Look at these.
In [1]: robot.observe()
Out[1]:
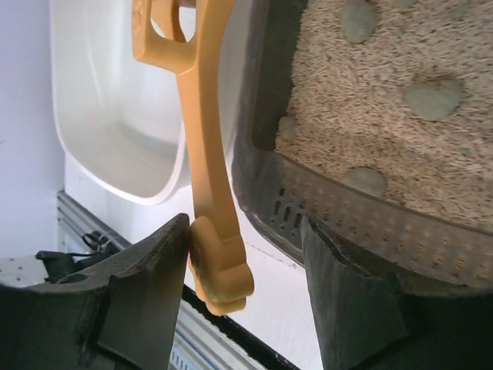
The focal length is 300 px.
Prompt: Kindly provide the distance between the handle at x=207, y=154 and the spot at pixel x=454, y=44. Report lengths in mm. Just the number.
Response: 187

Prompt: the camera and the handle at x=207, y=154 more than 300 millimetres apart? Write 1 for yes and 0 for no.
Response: 0

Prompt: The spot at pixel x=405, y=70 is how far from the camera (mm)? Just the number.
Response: 216

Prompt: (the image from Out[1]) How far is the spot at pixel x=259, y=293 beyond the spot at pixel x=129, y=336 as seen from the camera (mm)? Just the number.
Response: 282

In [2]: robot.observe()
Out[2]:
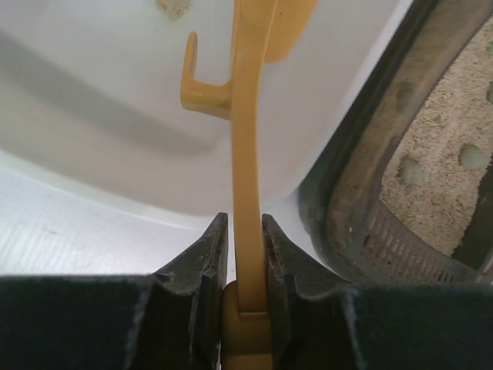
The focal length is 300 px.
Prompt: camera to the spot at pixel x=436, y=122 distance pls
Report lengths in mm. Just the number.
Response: 342

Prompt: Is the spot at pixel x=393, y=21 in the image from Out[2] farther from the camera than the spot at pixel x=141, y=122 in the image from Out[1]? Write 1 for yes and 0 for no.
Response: 0

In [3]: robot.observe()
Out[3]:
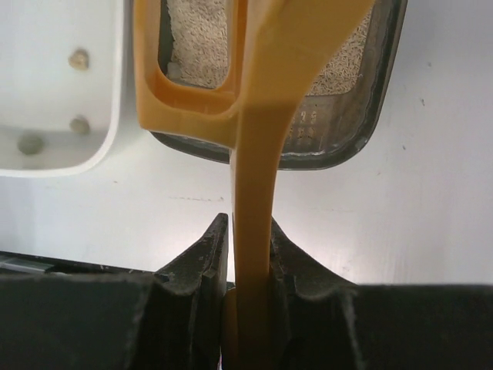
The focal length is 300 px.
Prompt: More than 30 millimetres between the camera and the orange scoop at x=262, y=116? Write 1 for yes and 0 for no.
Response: 1

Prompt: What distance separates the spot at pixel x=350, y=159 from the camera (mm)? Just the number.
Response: 354

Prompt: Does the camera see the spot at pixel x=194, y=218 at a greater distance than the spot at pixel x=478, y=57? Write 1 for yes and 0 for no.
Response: 1

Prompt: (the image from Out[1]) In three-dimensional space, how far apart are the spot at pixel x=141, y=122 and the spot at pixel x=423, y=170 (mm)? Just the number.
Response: 397

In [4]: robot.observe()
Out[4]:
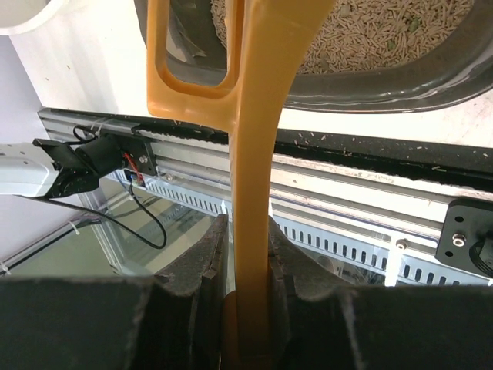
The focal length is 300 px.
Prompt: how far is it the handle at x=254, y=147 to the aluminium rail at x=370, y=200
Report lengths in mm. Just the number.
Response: 265

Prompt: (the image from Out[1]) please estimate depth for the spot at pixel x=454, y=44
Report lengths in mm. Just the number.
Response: 195

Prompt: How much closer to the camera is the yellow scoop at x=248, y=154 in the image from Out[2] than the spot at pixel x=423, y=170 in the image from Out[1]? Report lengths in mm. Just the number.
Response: 106

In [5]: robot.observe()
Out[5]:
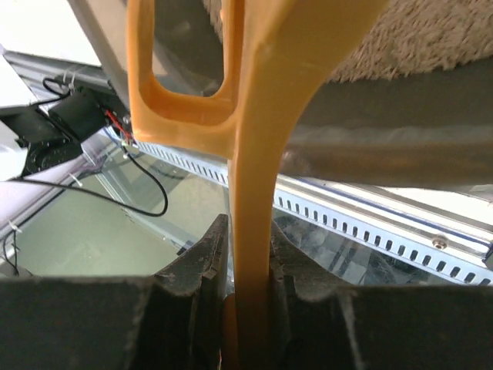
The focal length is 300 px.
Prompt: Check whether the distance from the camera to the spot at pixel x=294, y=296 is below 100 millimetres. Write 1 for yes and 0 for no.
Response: 1

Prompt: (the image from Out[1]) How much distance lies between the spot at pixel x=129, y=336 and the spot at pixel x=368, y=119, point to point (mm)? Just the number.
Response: 221

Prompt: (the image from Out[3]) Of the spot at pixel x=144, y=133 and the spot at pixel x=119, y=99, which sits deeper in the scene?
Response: spot at pixel x=144, y=133

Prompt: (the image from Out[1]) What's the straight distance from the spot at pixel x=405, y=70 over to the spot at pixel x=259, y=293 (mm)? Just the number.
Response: 272

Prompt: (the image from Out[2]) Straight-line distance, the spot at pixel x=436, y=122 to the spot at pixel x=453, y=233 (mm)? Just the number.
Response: 139

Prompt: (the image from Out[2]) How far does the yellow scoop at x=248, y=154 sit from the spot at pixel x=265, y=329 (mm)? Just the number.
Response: 57

